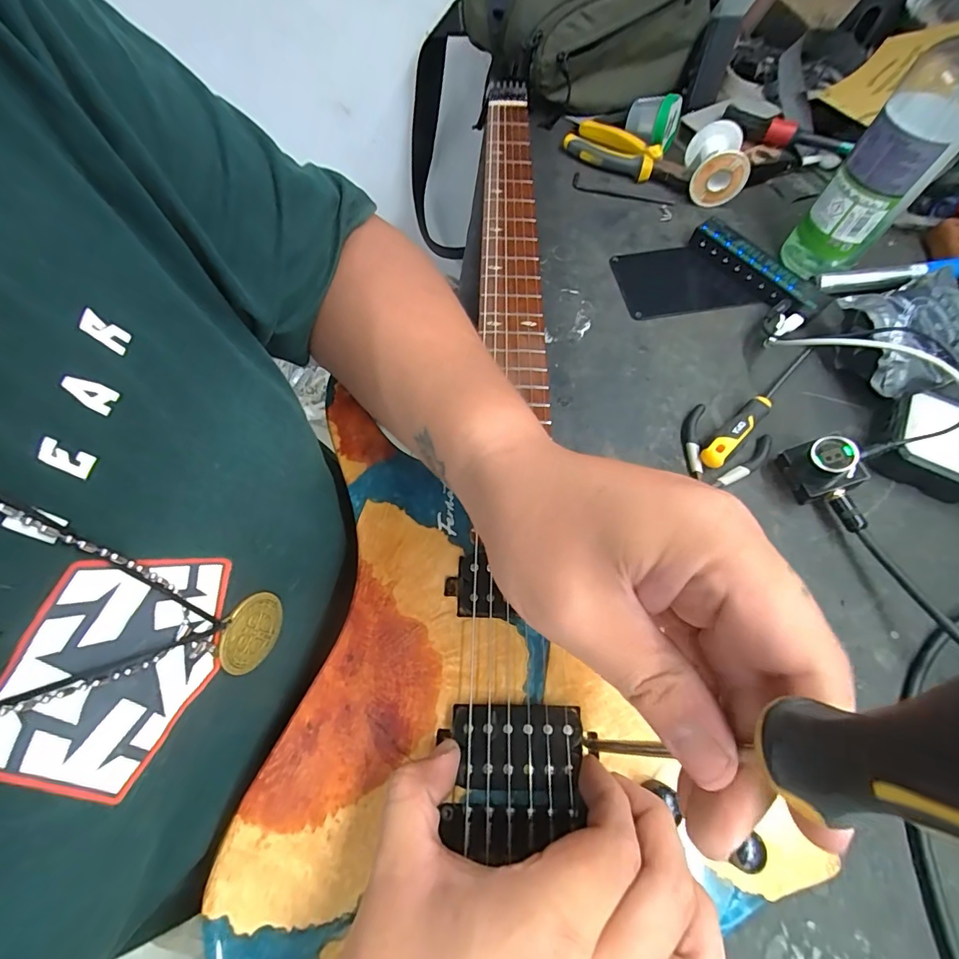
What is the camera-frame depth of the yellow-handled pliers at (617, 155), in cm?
49.8
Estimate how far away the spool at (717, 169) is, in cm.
46.9
